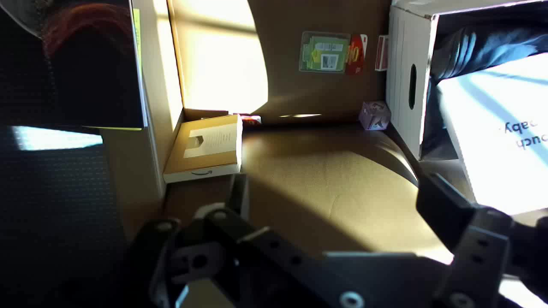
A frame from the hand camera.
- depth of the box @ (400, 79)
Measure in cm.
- 75.1 cm.
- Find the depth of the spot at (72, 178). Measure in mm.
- 745 mm.
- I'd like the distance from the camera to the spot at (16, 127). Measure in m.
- 0.681 m.
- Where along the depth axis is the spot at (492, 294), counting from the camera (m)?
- 0.072 m.
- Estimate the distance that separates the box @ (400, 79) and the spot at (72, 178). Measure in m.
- 0.813 m.
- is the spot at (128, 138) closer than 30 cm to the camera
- No.
